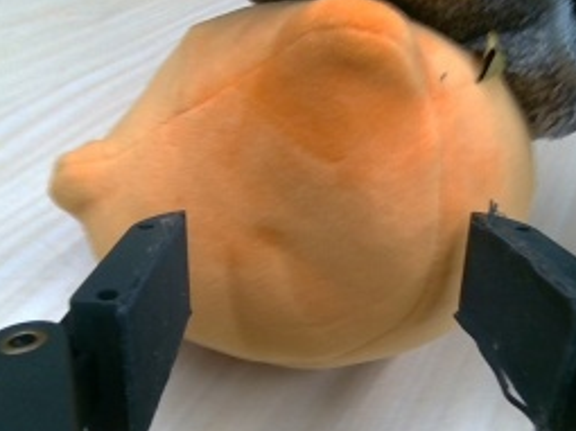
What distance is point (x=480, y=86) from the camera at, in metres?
Around 0.123 metres.

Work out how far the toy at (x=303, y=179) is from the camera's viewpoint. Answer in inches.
Around 4.4 inches.

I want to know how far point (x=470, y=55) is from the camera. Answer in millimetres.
Around 128 millimetres.

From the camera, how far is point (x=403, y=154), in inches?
Around 4.3 inches.

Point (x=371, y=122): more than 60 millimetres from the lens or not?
Yes.

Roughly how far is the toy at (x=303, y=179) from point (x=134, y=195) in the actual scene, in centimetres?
Around 3.8 centimetres.

